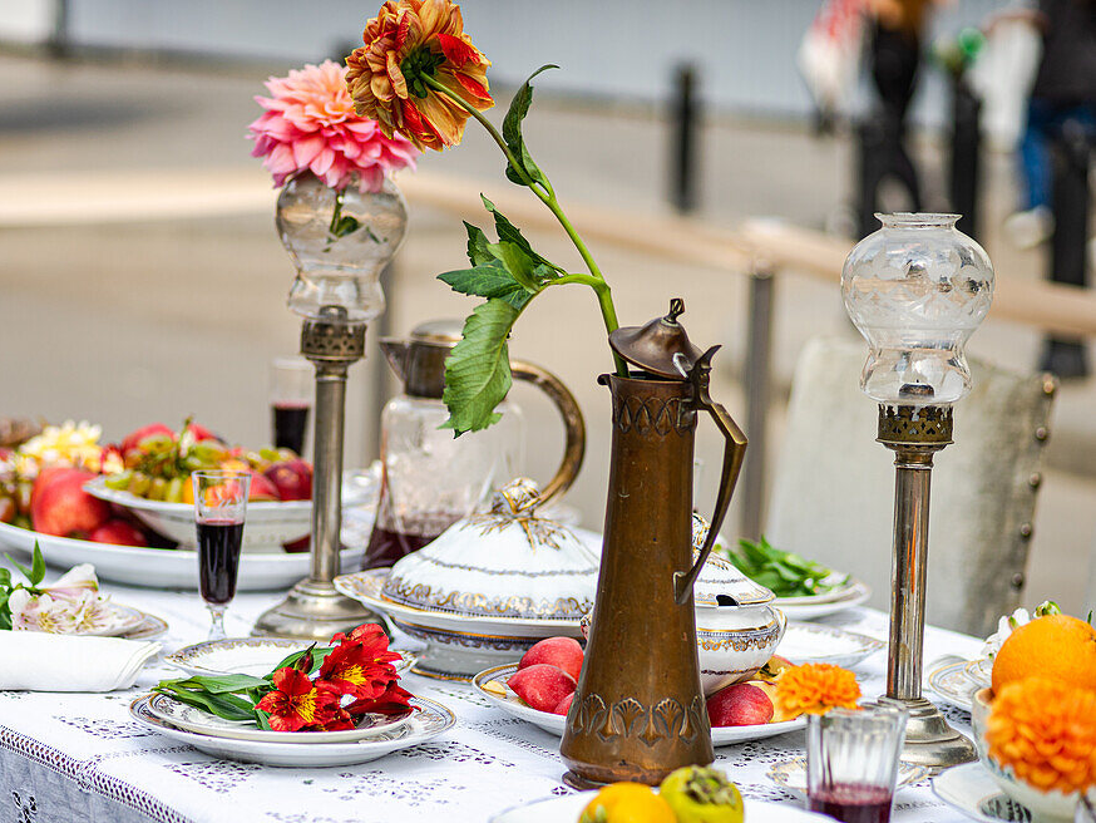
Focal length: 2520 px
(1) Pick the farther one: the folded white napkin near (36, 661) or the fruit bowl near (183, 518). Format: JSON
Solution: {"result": "fruit bowl"}
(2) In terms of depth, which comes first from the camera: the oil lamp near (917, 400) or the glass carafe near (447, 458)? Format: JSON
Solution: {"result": "oil lamp"}
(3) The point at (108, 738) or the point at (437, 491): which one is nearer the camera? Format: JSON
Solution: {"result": "point at (108, 738)"}
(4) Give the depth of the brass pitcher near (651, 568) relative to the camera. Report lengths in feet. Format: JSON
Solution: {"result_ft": 6.0}
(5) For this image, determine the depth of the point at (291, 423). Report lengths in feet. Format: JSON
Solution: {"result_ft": 9.1}
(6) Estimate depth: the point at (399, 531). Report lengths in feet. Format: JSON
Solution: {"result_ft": 7.8}
